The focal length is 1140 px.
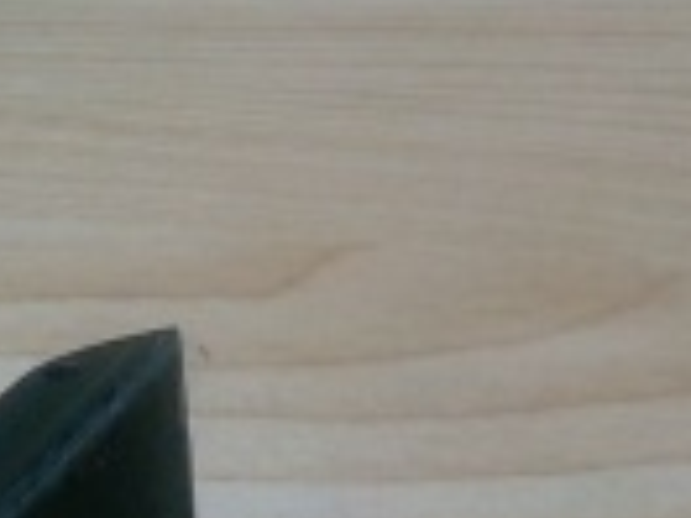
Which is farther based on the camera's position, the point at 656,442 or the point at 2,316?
the point at 2,316

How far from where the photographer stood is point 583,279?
0.571ft

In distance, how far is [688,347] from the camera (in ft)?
0.528

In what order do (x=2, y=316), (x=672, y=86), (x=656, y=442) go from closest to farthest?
(x=656, y=442), (x=2, y=316), (x=672, y=86)

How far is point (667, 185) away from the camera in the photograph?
0.616 feet

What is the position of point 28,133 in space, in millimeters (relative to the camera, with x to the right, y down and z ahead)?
(-56, -22, 220)

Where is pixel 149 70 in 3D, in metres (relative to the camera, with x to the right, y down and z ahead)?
(-0.037, -0.036, 0.231)

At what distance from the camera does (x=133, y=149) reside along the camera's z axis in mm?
213

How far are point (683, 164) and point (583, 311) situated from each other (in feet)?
0.130

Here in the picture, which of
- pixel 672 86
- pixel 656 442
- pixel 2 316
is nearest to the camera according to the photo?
pixel 656 442

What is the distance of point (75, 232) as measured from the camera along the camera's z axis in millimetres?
197

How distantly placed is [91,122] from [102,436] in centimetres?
14.6

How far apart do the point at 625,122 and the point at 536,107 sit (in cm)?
1.7

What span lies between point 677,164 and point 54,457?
0.461 ft

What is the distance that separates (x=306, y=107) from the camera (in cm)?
21.7

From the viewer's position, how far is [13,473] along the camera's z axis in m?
0.075

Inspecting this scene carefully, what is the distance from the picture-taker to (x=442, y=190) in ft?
0.637

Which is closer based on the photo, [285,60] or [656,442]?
[656,442]

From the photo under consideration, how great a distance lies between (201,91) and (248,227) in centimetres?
4.2

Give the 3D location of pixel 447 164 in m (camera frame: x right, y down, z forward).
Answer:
(0.018, -0.016, 0.199)

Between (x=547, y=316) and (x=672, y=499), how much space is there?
0.037 meters

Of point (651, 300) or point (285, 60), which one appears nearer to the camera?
point (651, 300)

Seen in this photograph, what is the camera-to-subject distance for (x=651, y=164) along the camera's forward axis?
7.57 inches
